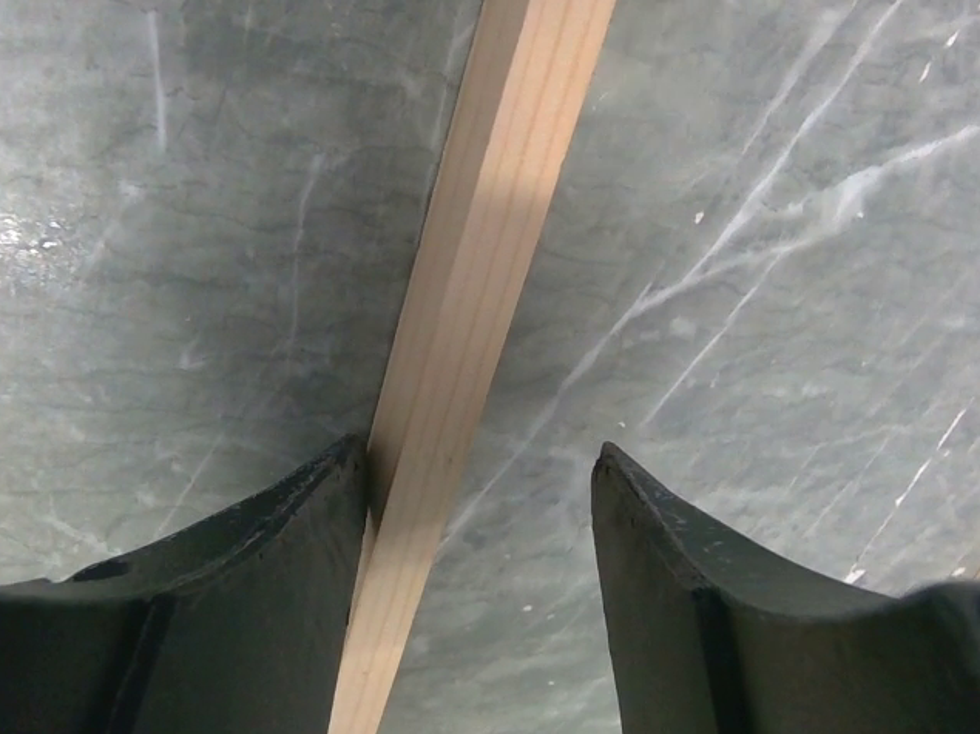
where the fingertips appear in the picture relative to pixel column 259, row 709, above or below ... above
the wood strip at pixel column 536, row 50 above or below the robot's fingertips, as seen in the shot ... above
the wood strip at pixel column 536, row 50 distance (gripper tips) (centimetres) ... 8.2
